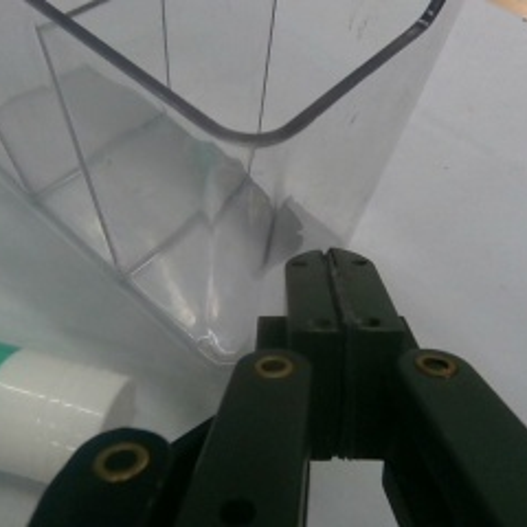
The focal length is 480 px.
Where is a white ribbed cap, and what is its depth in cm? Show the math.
Position in the image: (51, 400)
Endpoints: (35, 480), (66, 363)
Apparent size = √((66 − 35)² + (480 − 363)²) = 121 px
True size ≈ 2.5 cm
Depth = focal length × true size / apparent size = 480 × 2.5 / 121 = 9.9 cm
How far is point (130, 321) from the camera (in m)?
0.134
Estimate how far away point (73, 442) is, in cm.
9.6
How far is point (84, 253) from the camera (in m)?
0.143
